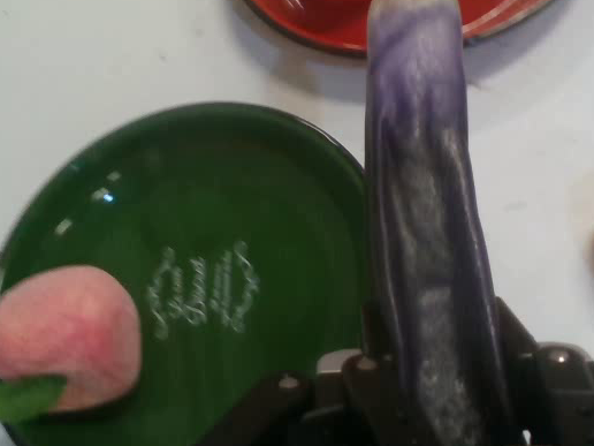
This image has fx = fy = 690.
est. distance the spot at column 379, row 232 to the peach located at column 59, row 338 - 0.206 m
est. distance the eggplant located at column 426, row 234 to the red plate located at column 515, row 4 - 0.298 m
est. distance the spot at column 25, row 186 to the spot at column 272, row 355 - 0.205 m
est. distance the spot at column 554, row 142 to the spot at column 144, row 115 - 0.255 m
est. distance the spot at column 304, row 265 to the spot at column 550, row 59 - 0.192 m
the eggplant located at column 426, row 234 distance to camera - 0.174 m
